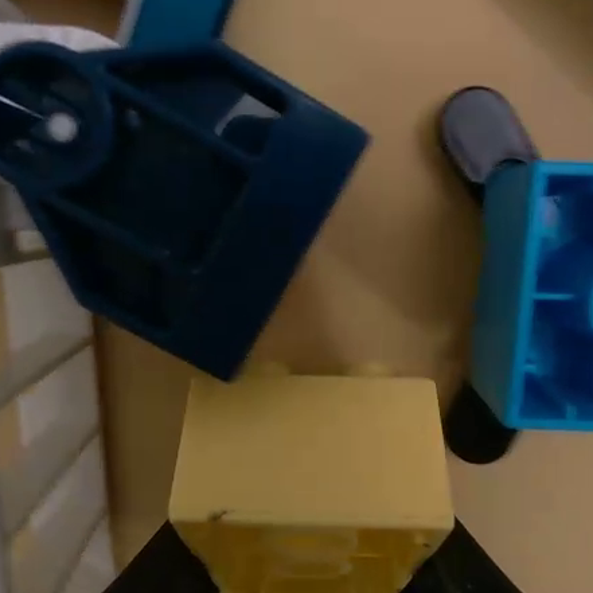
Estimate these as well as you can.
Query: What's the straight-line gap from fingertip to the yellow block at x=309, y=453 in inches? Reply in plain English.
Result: The gap is 1.3 in.
